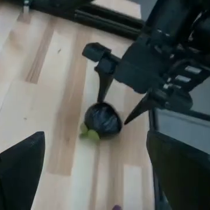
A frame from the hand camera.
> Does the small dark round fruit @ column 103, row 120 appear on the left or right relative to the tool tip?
right
